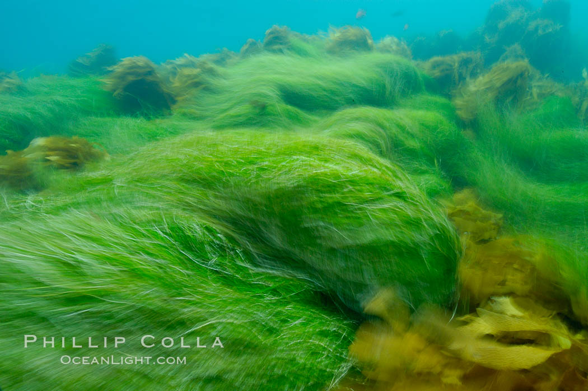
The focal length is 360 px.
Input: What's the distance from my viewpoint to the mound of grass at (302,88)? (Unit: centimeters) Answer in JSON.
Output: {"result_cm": 216.9}
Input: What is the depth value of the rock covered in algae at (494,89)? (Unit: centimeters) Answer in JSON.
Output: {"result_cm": 242.8}
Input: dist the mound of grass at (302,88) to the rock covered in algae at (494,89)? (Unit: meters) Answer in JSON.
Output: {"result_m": 1.347}
